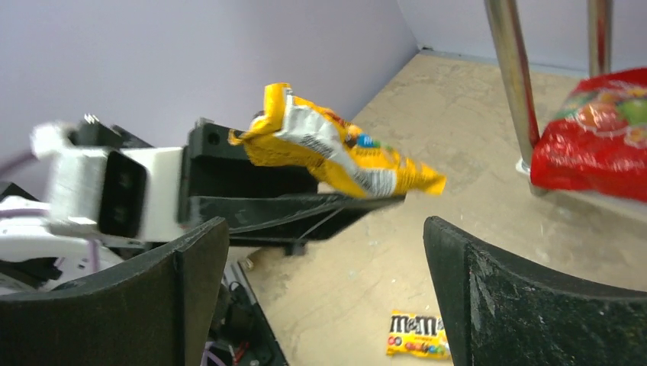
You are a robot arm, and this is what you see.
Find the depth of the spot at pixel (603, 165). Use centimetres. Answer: 34.5
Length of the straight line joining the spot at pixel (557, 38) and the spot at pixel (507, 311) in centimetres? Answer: 67.8
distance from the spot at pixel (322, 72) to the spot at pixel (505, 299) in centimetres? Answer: 79.7
